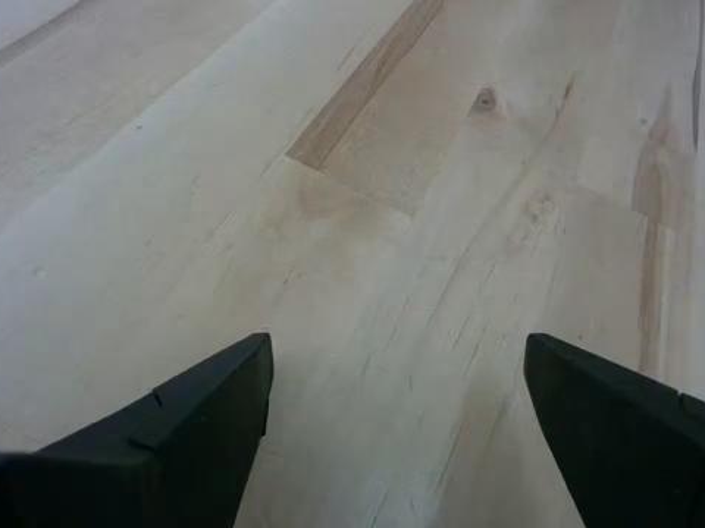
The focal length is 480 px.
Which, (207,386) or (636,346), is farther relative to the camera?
(636,346)

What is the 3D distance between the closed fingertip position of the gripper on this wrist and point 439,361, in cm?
1.6

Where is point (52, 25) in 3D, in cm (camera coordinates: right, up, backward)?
(-10.1, 8.0, -16.0)

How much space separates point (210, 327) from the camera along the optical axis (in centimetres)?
11.5

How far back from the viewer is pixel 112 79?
15.1 centimetres

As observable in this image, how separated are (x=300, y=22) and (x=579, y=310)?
0.145 m

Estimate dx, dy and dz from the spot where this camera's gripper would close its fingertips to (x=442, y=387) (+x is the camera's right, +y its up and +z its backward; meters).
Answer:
(0.011, -0.011, -0.008)

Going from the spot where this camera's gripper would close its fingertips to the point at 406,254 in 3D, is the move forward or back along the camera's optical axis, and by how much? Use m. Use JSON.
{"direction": "forward", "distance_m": 0.027}

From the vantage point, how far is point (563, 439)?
0.298 feet

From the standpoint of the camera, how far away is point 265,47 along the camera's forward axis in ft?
0.568

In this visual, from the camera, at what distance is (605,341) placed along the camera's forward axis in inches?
5.22

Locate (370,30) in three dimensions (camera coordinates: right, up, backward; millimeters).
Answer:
(7, 94, -190)

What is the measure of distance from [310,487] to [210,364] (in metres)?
0.036

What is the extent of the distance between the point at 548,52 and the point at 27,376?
22.0 centimetres

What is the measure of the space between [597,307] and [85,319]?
13.7cm

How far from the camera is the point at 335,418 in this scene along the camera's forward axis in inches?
4.28

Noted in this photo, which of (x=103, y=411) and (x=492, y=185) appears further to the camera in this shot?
(x=492, y=185)

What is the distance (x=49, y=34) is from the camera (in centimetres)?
15.7

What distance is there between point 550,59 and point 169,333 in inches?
7.40

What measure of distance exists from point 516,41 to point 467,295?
0.437ft

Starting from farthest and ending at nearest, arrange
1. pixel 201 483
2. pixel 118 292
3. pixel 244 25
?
pixel 244 25
pixel 118 292
pixel 201 483

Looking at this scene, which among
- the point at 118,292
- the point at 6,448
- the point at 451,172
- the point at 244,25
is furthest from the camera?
the point at 244,25

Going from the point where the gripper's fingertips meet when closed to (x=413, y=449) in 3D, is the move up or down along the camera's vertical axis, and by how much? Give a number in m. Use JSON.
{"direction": "down", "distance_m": 0.022}

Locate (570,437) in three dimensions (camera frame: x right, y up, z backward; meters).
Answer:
(0.041, -0.033, -0.088)

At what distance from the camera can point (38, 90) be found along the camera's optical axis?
14.4 cm

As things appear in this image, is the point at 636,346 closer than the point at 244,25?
Yes

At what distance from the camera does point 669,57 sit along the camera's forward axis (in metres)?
0.221
